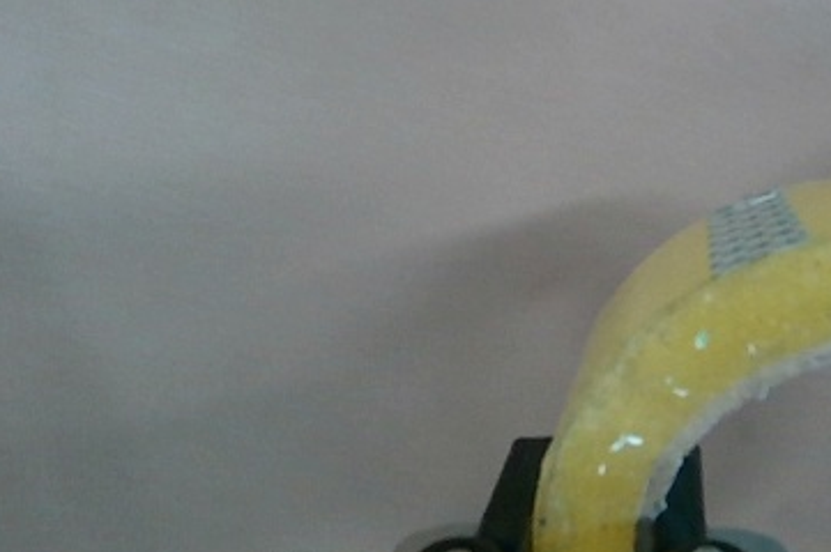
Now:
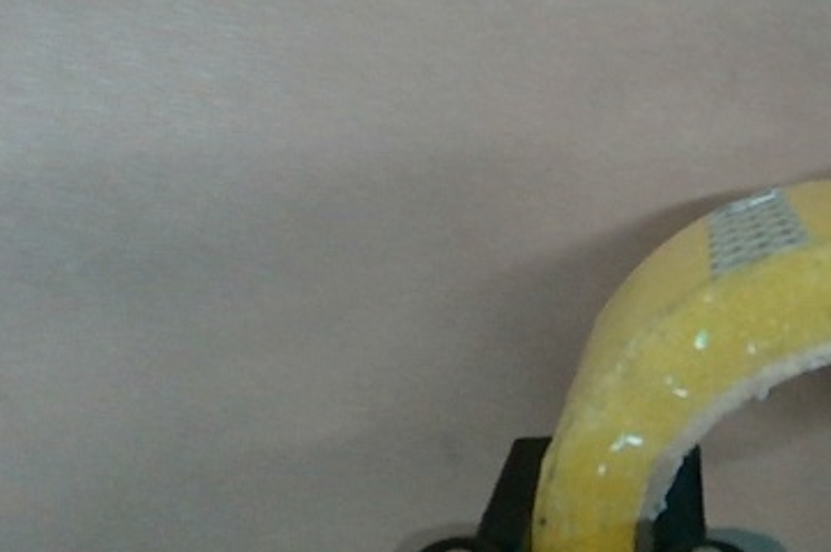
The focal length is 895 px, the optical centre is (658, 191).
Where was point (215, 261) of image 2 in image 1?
[592, 304]
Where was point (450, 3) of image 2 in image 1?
[769, 125]
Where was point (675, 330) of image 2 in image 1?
moved
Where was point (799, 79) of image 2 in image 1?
out of view
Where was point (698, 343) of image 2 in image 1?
moved
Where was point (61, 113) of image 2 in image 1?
[490, 199]
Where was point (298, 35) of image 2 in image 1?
[663, 146]
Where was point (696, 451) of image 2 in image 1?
on the gripper
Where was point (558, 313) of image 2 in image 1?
hidden
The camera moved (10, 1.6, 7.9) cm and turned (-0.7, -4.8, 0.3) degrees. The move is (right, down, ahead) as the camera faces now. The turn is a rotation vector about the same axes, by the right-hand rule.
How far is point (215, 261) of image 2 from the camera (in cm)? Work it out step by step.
Same point in image 1: (592, 304)
Lens distortion: small
With the camera's turn undone = (592, 304) rotated by (0.7, 4.8, -0.3) degrees = (668, 293)
Parallax in x = 668 - 215 = 453 px
Pixels from centre = 668 - 658 = 10 px
Depth = (focal length * move right - pixels from centre * move ahead) / parallax = (895 * 10 - 10 * 7.9) / 453 = (8950 - 79) / 453 = 8871 / 453 = 19.6 cm
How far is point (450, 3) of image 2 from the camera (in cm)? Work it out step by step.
Same point in image 1: (769, 125)
Lens distortion: small
With the camera's turn undone = (769, 125) rotated by (0.7, 4.8, -0.3) degrees = (846, 112)
Parallax in x = 846 - 450 = 396 px
Pixels from centre = 846 - 658 = 188 px
Depth = (focal length * move right - pixels from centre * move ahead) / parallax = (895 * 10 - 188 * 7.9) / 396 = (8950 - 1485.2) / 396 = 7464.8 / 396 = 18.9 cm
